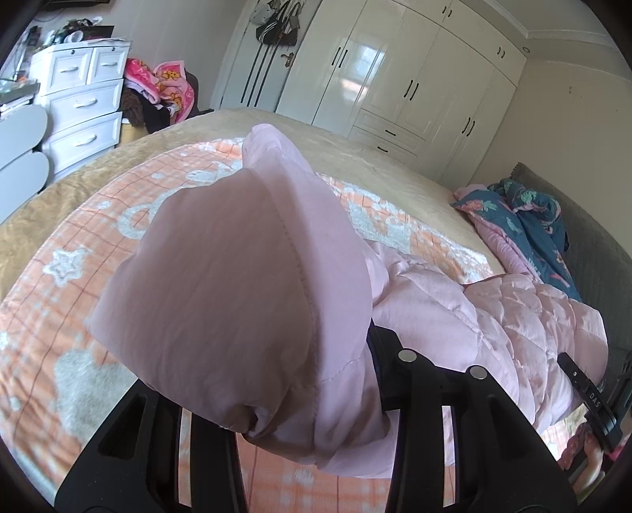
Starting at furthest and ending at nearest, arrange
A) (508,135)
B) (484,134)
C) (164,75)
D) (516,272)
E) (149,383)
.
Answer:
(484,134) > (508,135) > (164,75) > (516,272) > (149,383)

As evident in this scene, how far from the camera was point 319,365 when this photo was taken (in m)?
0.071

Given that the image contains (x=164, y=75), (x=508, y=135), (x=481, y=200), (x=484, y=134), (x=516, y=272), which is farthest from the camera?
(x=484, y=134)

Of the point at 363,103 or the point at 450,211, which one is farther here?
the point at 363,103

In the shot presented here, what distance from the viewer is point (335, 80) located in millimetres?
2028

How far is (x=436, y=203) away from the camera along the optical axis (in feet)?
3.660

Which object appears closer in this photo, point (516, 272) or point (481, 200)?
point (516, 272)

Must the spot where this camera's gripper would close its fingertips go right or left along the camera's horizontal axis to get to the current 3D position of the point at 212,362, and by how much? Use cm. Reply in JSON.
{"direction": "left", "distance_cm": 3.1}

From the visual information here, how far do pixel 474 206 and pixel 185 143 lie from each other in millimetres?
1337

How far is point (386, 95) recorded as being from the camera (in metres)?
2.086

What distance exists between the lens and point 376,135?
7.752ft

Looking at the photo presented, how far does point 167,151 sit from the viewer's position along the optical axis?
47.2cm

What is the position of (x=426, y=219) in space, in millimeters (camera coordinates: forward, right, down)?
(811, 397, -116)

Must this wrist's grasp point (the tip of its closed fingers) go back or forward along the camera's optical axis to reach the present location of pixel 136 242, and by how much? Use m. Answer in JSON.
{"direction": "forward", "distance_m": 0.127}

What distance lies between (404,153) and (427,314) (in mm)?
2747

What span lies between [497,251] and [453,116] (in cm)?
208.2

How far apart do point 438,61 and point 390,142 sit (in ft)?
3.805

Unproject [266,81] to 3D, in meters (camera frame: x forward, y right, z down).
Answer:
(2.451, -0.622, -2.126)

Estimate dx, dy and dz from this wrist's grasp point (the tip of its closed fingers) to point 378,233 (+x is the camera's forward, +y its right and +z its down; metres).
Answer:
(0.413, 0.143, -0.076)

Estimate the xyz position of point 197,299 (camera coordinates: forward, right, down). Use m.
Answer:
(0.069, -0.037, 0.015)

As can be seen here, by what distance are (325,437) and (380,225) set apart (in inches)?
22.04

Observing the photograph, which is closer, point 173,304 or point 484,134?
point 173,304

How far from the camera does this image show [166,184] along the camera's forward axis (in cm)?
37.3

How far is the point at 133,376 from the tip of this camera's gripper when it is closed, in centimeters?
17.7

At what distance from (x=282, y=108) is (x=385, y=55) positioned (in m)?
1.246

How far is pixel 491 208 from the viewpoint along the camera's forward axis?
3.355ft

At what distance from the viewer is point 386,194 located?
834 millimetres
